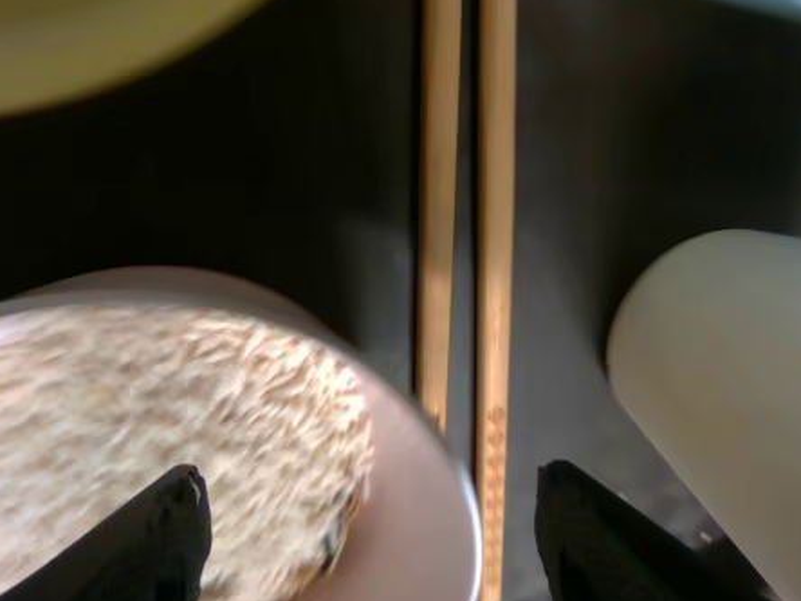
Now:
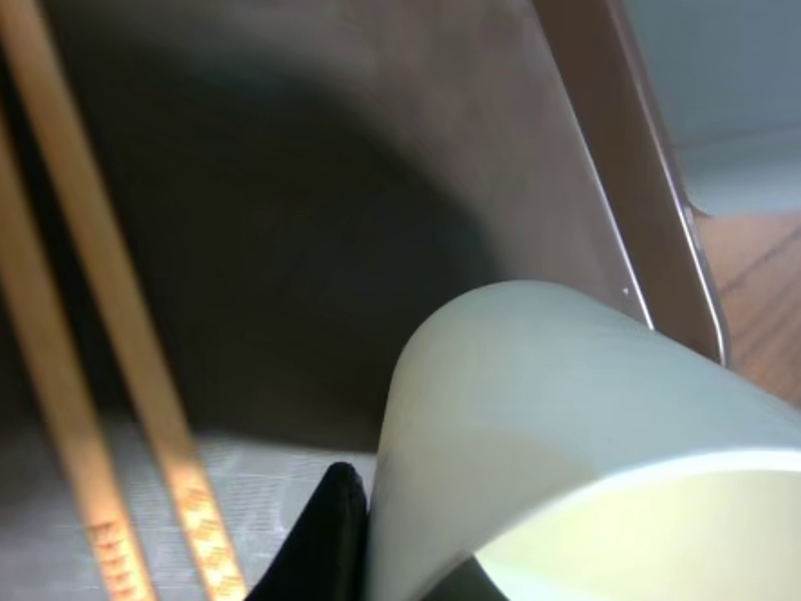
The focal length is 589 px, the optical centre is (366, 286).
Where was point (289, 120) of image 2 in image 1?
[667, 118]
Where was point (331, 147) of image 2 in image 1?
[692, 148]
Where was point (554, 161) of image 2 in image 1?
out of view
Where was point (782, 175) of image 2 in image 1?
out of view
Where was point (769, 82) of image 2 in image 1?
out of view
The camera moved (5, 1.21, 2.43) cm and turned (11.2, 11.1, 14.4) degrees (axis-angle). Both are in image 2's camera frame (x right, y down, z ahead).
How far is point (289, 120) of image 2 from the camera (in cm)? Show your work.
Same point in image 1: (667, 118)
Lens distortion: small
Corrected for the turn = (667, 118) rotated by (-11.2, -11.1, -14.4) degrees = (495, 196)
Parallax in x = 495 - 289 = 206 px
Pixels from centre = 495 - 366 = 129 px
Depth = (focal length × move right - pixels from centre × move ahead) / parallax = (589 × 5 - 129 × 2.43) / 206 = (2945 - 313.47) / 206 = 2631.53 / 206 = 12.8 cm
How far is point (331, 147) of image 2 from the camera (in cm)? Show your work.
Same point in image 1: (692, 148)
Lens distortion: small
Corrected for the turn = (692, 148) rotated by (-11.2, -11.1, -14.4) degrees = (523, 216)
Parallax in x = 523 - 331 = 192 px
Pixels from centre = 523 - 366 = 157 px
Depth = (focal length × move right - pixels from centre × move ahead) / parallax = (589 × 5 - 157 × 2.43) / 192 = (2945 - 381.51) / 192 = 2563.49 / 192 = 13.4 cm
